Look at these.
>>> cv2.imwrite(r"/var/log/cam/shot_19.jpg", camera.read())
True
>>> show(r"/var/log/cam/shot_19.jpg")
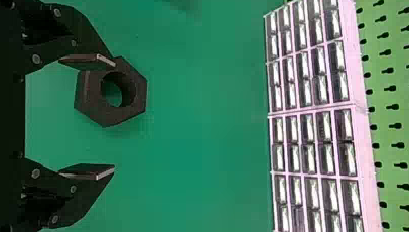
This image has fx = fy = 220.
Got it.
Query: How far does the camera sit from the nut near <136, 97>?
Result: I'd estimate 315 millimeters.
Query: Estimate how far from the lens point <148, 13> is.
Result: About 403 millimeters.
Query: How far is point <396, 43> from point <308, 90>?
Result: Roughly 266 millimeters.
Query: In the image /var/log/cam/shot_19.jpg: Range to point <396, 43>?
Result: I'd estimate 563 millimeters.
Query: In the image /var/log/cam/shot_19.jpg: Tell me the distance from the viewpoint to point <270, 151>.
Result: Somewhere near 629 millimeters.
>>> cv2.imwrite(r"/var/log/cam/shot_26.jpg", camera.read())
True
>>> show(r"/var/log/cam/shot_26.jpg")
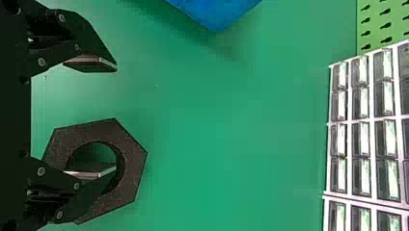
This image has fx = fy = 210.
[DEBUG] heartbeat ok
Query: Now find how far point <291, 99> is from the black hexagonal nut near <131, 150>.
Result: approx 353 millimeters
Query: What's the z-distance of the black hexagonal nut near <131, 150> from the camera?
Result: 207 millimeters.
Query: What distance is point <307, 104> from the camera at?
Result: It's roughly 472 millimeters from the lens.
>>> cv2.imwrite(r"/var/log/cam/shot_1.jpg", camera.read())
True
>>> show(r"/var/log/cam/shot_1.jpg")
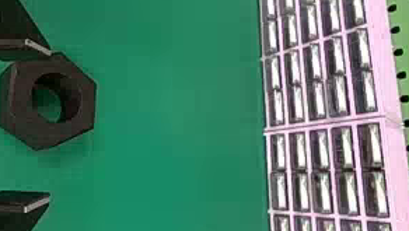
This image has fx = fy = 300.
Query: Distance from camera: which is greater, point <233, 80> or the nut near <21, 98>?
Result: Looks like point <233, 80>.
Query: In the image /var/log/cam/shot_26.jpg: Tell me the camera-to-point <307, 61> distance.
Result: It's roughly 493 millimeters from the lens.
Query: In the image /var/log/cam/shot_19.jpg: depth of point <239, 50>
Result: Close to 589 millimeters.
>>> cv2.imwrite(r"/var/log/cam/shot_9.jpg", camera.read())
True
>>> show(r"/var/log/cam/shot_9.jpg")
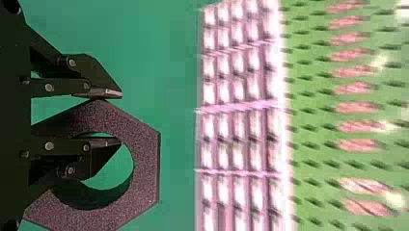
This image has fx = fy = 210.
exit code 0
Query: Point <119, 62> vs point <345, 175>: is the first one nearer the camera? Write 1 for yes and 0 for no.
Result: 1
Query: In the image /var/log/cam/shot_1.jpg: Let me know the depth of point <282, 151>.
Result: The depth is 627 millimeters.
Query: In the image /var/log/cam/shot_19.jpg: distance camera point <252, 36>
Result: About 644 millimeters.
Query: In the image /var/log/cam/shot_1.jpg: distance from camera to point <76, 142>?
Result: Looks like 343 millimeters.
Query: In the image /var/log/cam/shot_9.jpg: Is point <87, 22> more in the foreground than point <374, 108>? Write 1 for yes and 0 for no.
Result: 1
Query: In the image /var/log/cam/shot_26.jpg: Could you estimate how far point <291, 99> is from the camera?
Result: Its depth is about 440 millimeters.
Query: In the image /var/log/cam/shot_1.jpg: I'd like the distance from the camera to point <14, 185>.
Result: Maybe 284 millimeters.
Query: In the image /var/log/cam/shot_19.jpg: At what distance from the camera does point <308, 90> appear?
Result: That's 567 millimeters.
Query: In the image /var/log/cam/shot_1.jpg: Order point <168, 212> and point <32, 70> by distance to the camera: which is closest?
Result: Point <32, 70> is closer to the camera.
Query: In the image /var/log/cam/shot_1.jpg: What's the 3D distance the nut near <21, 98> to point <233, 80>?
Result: Estimated: 414 millimeters.
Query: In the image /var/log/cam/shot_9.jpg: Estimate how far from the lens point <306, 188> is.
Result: 565 millimeters or so.
